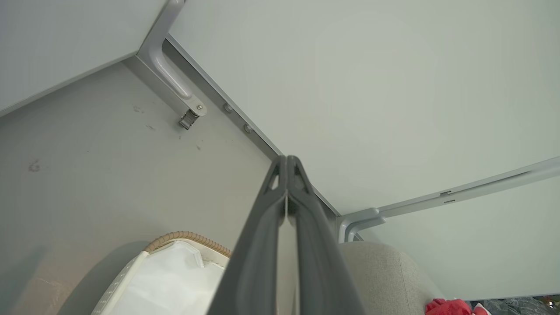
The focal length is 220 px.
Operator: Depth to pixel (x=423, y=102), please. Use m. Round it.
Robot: 0.56 metres
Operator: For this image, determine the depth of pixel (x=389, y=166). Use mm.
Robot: 720 millimetres
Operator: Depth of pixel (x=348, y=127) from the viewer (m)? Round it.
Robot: 0.66 metres
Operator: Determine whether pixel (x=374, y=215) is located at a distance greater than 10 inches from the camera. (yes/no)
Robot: yes
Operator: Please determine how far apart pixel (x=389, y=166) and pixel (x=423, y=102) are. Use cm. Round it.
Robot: 24 centimetres
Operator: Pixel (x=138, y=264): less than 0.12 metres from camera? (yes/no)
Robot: no
